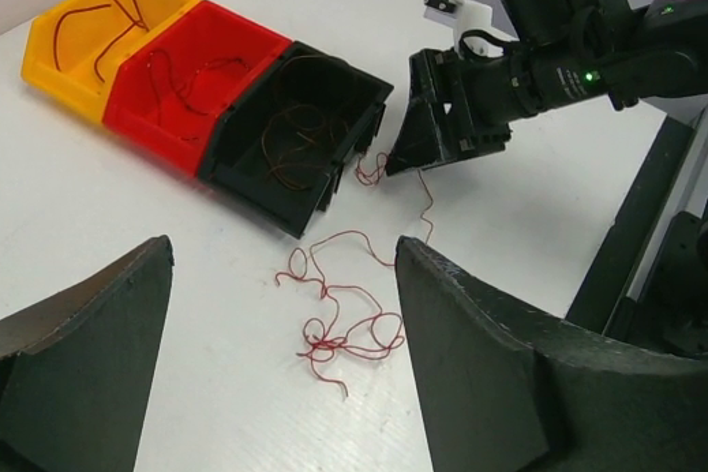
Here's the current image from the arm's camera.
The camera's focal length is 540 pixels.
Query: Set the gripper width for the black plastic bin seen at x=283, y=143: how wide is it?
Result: ~123 mm
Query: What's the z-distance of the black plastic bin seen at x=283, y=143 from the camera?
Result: ~580 mm
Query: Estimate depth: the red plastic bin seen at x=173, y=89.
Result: ~602 mm
